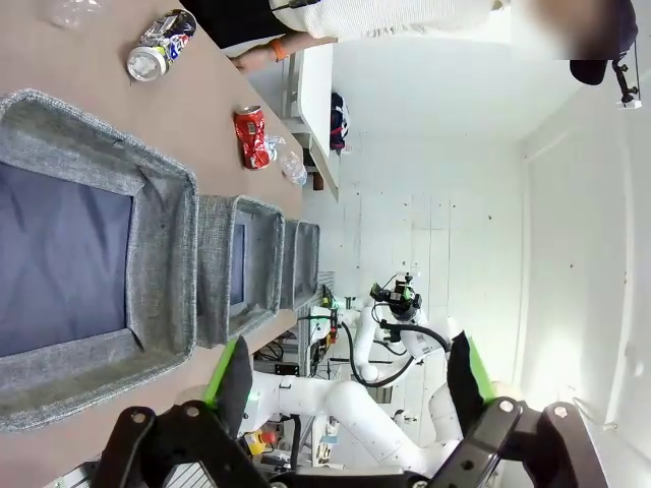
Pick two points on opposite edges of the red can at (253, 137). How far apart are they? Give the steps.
Actual size: about 4.9 cm
Edges: (240, 139), (265, 136)
Apparent size = sqrt((265 - 240)^2 + (139 - 136)^2) = 25 px
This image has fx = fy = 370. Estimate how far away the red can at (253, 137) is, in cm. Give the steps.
Depth = focal length * actual size / apparent size = 370 * 4.9 / 25 = 72.5 cm
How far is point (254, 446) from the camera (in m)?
1.02
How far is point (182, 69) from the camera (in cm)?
47.4
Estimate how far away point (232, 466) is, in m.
0.07
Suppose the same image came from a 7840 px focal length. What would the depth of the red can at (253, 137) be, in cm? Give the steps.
Depth = focal length * actual size / apparent size = 7840 * 4.9 / 25 = 1536.6 cm
